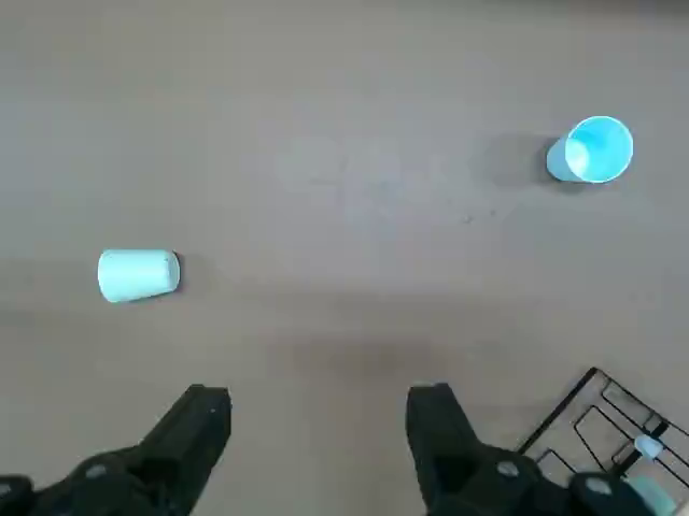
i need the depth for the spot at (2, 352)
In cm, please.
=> Roughly 62.4 centimetres.
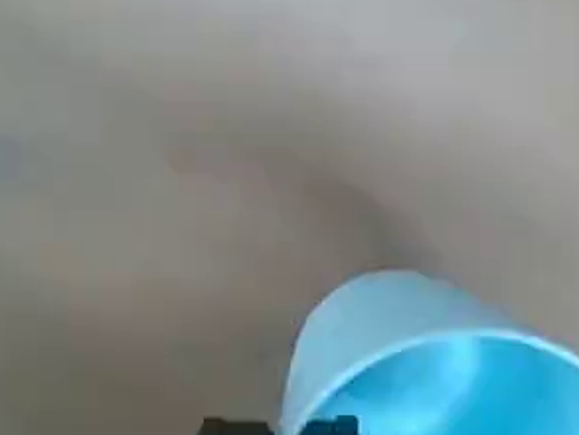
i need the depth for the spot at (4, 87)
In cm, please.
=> Roughly 32.1 centimetres.
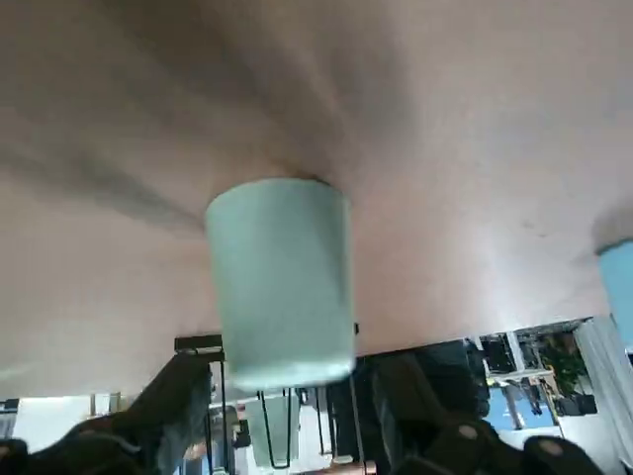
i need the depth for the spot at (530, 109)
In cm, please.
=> Roughly 14.9 centimetres.
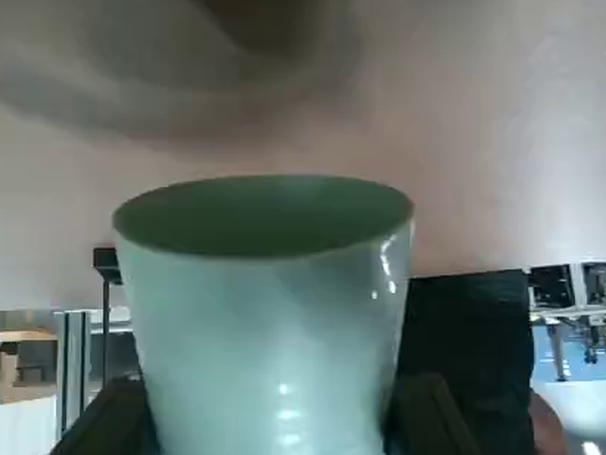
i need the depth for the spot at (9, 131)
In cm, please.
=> Roughly 18.5 centimetres.
